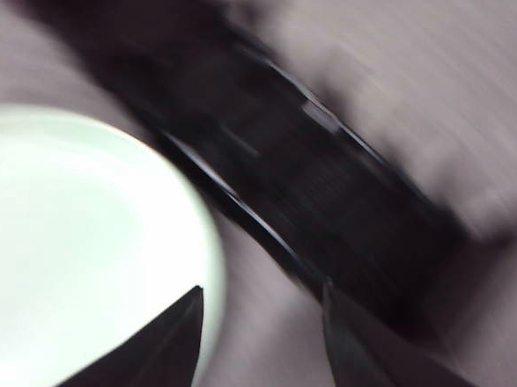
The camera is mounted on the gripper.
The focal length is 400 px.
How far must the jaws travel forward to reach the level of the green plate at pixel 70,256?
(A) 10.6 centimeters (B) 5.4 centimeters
(A) 10.6 centimeters
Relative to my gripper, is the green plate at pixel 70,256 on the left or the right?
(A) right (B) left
(B) left
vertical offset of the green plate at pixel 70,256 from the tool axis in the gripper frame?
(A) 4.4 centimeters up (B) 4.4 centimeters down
(B) 4.4 centimeters down
